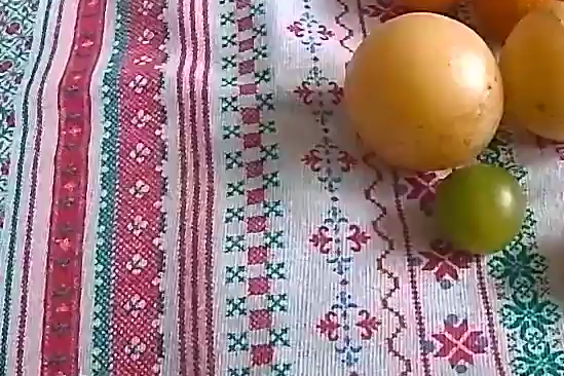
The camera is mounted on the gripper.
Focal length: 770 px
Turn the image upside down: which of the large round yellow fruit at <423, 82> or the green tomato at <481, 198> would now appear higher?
the green tomato
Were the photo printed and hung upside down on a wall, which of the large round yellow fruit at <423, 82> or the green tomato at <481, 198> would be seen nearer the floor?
the large round yellow fruit
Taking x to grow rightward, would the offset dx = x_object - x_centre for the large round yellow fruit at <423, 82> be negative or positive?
positive
